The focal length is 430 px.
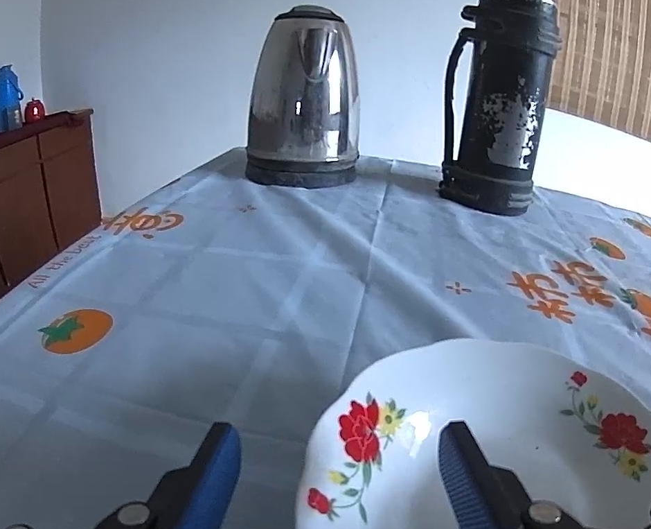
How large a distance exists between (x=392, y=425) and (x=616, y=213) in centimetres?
71.9

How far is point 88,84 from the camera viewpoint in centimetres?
197.2

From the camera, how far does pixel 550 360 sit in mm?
187

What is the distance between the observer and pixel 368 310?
0.972 feet

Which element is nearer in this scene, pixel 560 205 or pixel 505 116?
pixel 505 116

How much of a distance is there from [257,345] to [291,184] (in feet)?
1.078

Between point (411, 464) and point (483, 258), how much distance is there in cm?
27.6

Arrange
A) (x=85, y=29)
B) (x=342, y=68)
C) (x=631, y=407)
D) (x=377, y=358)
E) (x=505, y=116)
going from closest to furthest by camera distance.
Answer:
1. (x=631, y=407)
2. (x=377, y=358)
3. (x=505, y=116)
4. (x=342, y=68)
5. (x=85, y=29)

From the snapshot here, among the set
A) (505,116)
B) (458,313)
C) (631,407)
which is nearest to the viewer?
(631,407)

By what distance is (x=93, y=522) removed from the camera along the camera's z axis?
136mm

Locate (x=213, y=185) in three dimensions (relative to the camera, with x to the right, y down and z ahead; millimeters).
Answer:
(-147, -107, 543)

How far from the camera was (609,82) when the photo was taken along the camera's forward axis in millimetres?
1437

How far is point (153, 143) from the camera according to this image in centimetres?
206.1

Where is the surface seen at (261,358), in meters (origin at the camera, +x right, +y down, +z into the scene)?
(-0.038, 0.055, 0.244)

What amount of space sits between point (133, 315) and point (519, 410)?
251mm

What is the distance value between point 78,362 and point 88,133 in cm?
233.3

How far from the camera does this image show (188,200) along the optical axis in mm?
491

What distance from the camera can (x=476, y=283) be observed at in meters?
0.344

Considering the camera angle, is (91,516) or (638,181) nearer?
(91,516)

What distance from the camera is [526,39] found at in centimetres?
41.9

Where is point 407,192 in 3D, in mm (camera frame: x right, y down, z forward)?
(110, -99, 562)

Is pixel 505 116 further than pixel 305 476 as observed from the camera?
Yes

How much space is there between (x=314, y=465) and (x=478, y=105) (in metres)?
0.492
